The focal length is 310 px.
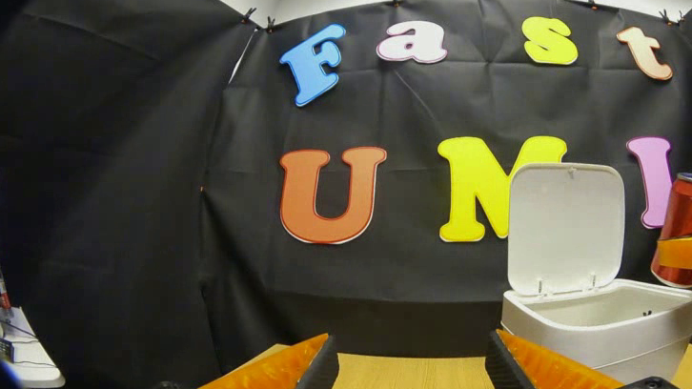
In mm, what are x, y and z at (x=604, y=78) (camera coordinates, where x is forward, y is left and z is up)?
(622, -764, 440)

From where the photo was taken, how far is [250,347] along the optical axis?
758 millimetres

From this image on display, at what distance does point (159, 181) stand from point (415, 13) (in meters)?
1.002

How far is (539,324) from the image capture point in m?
0.199

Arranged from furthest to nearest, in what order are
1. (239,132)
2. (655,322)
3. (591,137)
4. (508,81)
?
(239,132) > (508,81) > (591,137) > (655,322)

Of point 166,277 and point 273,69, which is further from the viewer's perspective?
point 273,69

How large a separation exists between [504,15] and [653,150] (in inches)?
27.76

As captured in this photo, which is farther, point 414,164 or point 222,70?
point 222,70

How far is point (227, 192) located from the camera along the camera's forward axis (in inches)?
33.11

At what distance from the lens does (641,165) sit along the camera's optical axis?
52.7 centimetres

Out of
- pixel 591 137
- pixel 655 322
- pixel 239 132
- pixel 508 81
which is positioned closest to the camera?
pixel 655 322

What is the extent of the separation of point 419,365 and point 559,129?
30.87 inches

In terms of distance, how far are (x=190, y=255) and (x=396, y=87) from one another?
800 millimetres

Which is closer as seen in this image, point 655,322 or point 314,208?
point 655,322

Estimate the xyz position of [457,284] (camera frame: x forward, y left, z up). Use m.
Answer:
(0.647, -0.256, -0.241)

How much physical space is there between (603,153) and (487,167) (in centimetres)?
35.0

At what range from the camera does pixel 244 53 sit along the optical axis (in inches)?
38.85

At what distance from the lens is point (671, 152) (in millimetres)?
477

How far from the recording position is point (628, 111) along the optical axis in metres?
0.579

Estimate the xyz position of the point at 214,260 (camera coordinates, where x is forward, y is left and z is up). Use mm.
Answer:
(800, 385, -203)

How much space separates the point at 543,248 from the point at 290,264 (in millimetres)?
618

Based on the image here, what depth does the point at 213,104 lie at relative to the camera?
0.893 m

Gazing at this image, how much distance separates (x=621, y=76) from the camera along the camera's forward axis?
0.595 m
